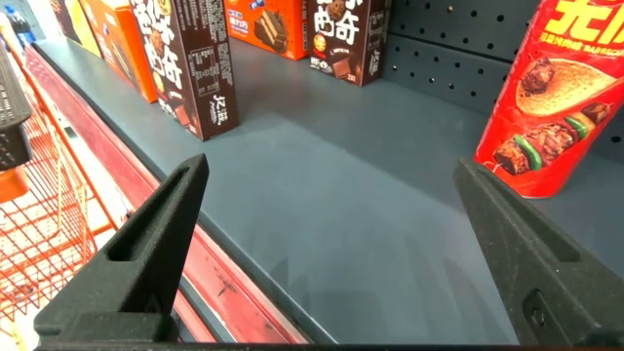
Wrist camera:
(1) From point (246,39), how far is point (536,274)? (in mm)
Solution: It's about 551 millimetres.
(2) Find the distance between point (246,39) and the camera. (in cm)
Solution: Roughly 53.6 centimetres.
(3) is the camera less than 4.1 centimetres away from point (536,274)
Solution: No.
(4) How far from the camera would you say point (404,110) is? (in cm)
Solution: It's 33.7 centimetres away.
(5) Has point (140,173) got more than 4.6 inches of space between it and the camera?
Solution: Yes.
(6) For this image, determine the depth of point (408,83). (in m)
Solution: Maybe 0.386 metres.
